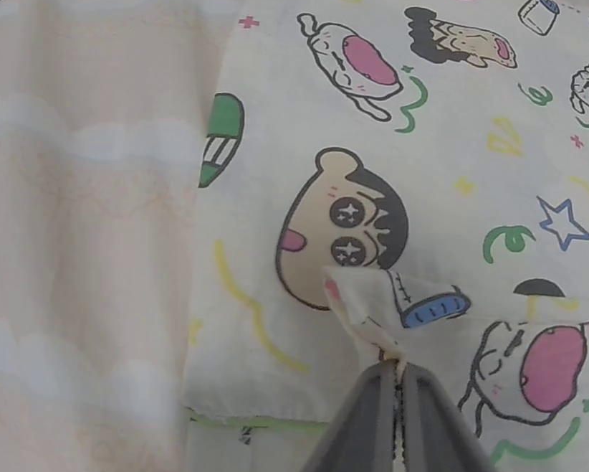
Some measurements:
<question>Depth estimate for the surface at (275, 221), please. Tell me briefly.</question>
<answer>The depth at the surface at (275, 221) is 11.3 centimeters.</answer>
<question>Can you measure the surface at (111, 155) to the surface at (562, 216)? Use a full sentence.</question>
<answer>The vector from the surface at (111, 155) to the surface at (562, 216) has a length of 17.0 centimeters.</answer>
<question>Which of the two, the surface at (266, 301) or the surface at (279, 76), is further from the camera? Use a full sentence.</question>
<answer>Between the surface at (266, 301) and the surface at (279, 76), the one lying at greater depth is the surface at (279, 76).</answer>
